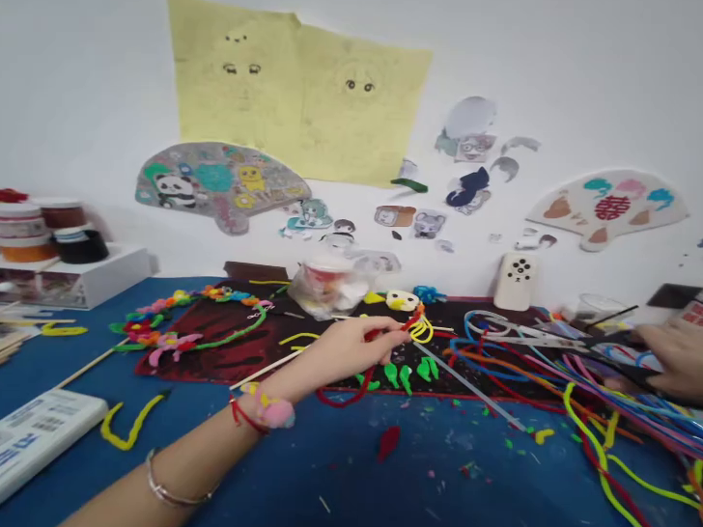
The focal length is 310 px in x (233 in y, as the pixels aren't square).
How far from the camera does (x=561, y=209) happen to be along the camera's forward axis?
604mm

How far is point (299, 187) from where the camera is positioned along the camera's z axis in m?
0.579

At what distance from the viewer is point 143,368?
0.413 metres

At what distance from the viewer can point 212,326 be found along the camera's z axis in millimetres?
502

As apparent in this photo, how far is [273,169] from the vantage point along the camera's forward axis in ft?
1.844

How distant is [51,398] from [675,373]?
0.608 meters

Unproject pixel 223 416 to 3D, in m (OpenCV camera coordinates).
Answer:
(-0.094, 0.148, 0.240)

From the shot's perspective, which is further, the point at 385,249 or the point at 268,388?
the point at 385,249

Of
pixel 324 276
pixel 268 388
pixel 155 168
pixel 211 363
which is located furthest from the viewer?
pixel 155 168

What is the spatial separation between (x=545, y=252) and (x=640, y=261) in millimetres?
239

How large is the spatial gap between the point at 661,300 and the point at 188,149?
1.175m

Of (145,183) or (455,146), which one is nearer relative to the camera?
(455,146)

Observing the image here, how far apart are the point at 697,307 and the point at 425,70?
3.079ft

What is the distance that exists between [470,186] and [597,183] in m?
0.255

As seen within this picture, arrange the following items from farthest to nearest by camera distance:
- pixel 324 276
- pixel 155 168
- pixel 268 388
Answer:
pixel 155 168 > pixel 324 276 > pixel 268 388

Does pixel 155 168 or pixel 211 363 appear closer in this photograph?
pixel 211 363

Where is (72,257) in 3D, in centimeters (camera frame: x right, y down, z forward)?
(-48.0, -1.6, 54.9)

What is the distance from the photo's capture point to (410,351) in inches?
19.84

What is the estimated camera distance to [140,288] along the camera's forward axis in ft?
2.032

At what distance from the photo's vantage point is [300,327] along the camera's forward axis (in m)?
0.524

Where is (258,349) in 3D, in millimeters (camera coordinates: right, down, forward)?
(-136, 167, 471)

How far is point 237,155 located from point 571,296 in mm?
858

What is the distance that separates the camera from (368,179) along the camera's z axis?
1.931 ft
